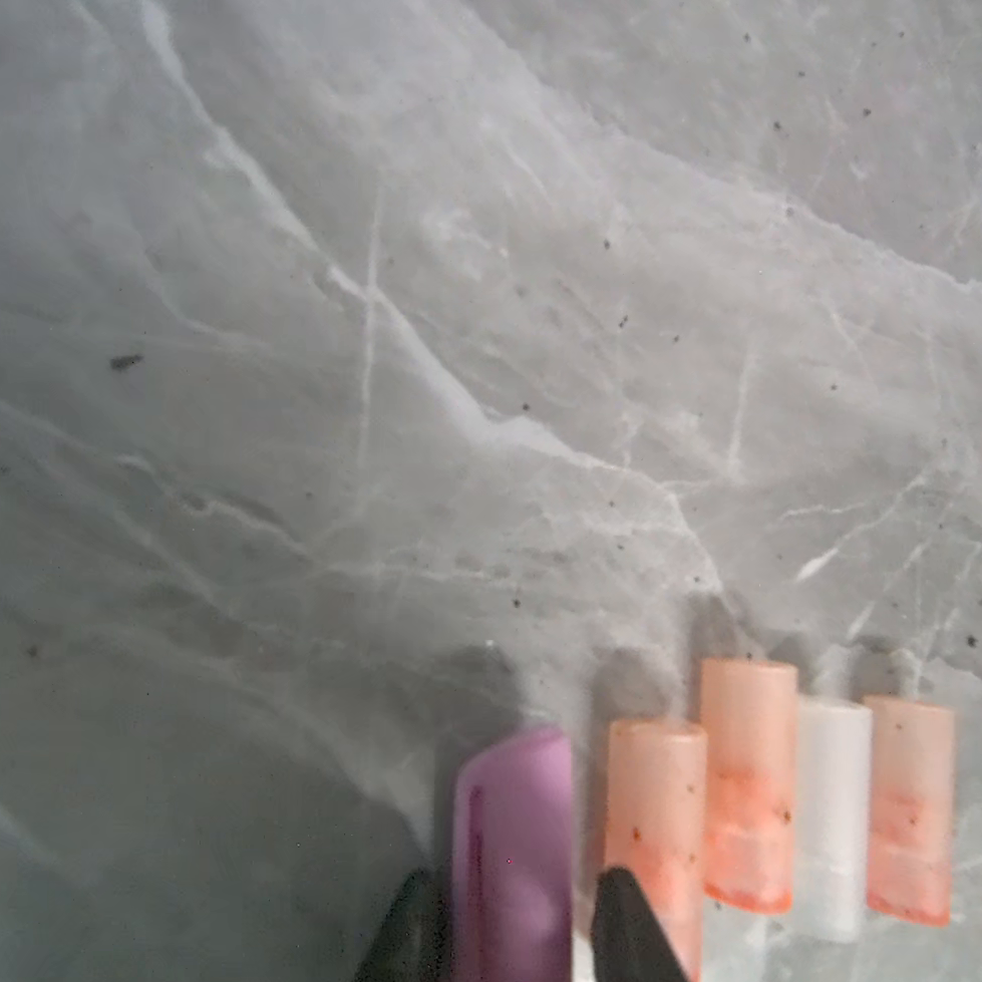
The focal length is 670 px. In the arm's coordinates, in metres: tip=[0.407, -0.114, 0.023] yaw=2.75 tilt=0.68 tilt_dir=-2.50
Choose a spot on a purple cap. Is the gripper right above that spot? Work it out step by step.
Purple cap: pixel (515, 802)
Where the gripper would land: (518, 916)
Gap right in the picture: about -0.001 m
Gap up in the picture: about 0.015 m
Picture right, in the arm's axes = (cos(yaw), sin(yaw)) = (cos(2.75), sin(2.75)) = (-0.924, 0.382)
Picture up, in the arm's axes = (-sin(yaw), cos(yaw)) = (-0.382, -0.924)
Move = gap right * picture right + gap up * picture up = -0.001 * (-0.924, 0.382) + 0.015 * (-0.382, -0.924) = (-0.005, -0.014) m
Target = tip + move = (0.407, -0.114) + (-0.005, -0.014) = (0.402, -0.128) m
Length of the move = sqrt((-0.005)^2 + (-0.014)^2) = 0.015 m
Lined up (within 0.02 m)? 0.015 < 0.02, so yes
